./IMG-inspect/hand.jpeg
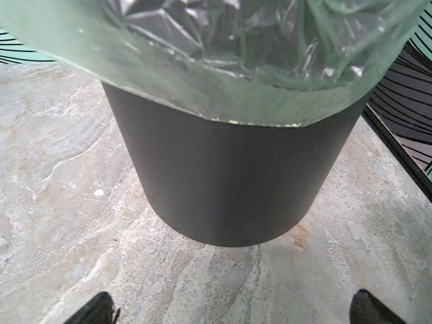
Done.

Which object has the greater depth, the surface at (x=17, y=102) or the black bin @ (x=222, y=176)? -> The surface at (x=17, y=102) is further.
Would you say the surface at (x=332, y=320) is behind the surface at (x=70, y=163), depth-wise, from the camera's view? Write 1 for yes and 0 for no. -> 0
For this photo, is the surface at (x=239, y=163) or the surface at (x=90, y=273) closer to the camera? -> The surface at (x=239, y=163) is closer.
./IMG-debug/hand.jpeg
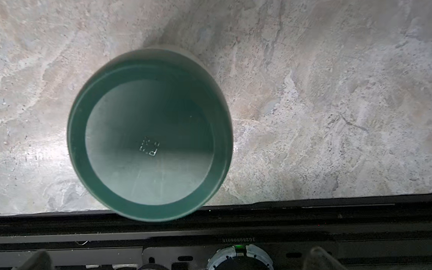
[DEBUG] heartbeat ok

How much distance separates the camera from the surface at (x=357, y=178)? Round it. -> 29 cm from the camera.
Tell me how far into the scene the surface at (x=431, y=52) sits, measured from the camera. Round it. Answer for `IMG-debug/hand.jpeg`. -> Close to 26 cm.
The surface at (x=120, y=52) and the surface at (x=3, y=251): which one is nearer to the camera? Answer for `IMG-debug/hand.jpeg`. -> It looks like the surface at (x=120, y=52) is nearer.
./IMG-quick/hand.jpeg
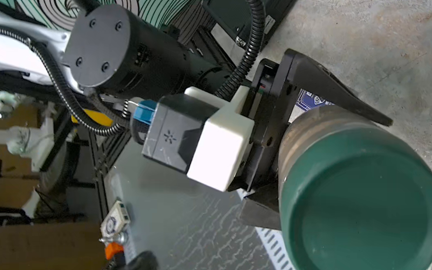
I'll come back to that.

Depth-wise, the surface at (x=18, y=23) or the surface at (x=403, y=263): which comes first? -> Pretty sure it's the surface at (x=403, y=263).
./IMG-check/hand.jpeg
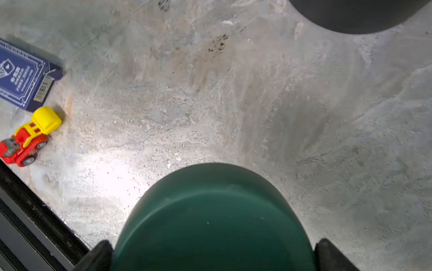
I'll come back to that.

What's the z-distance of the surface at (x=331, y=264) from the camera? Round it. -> Roughly 8 cm.
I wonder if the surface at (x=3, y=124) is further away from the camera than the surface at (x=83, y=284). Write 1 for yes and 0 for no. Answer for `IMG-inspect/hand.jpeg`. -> 1
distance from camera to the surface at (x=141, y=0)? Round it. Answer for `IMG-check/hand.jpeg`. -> Around 28 cm.
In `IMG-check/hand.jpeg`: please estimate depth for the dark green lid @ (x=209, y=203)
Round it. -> 7 cm, roughly.
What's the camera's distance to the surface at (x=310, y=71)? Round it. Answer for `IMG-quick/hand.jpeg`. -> Estimated at 18 cm.
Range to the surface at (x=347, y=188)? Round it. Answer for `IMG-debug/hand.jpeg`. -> It's roughly 29 cm from the lens.
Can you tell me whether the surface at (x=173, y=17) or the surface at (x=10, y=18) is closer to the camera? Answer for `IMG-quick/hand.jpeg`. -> That would be the surface at (x=10, y=18).
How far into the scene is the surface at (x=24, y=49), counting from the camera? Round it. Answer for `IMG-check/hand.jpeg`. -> Roughly 26 cm.
